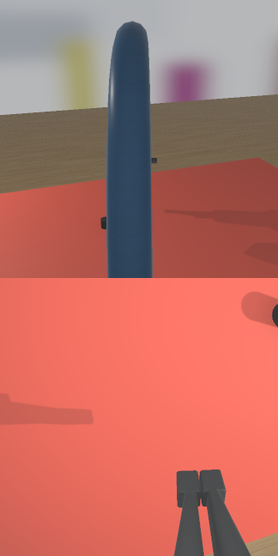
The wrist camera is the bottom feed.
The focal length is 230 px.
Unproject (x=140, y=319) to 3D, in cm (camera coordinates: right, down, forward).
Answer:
(-0.1, -5.7, 12.9)

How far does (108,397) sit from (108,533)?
153 millimetres

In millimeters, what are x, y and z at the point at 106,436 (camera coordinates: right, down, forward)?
(-24, 14, 169)

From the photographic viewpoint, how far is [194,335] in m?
0.130

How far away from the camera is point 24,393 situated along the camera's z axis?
0.526 ft

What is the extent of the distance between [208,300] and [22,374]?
0.134 metres

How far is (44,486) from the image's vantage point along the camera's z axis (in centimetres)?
20.2

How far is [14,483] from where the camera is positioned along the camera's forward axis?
207 millimetres

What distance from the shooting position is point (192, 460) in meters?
0.170

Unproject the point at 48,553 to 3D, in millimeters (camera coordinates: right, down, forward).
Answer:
(-133, 186, 270)

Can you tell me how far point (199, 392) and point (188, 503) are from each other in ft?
0.272

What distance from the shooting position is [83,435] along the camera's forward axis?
170mm

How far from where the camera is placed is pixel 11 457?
0.191 meters

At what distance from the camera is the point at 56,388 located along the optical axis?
0.511 ft

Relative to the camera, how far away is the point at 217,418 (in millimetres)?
152
